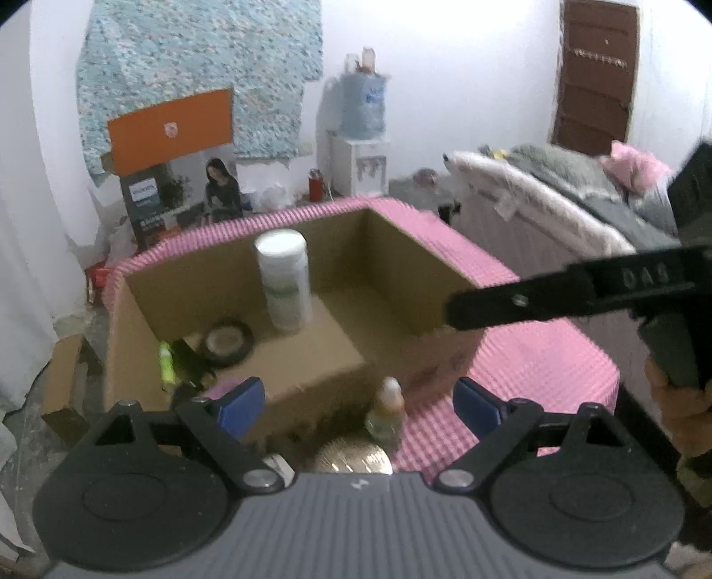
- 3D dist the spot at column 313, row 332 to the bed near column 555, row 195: 0.585 metres
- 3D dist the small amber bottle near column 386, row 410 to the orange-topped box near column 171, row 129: 1.139 metres
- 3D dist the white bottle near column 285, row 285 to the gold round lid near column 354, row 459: 0.195 metres
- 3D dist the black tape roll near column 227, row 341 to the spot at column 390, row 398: 0.222 metres
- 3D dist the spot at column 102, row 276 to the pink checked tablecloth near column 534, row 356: 1.466 metres
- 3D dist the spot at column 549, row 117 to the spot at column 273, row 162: 2.460 metres
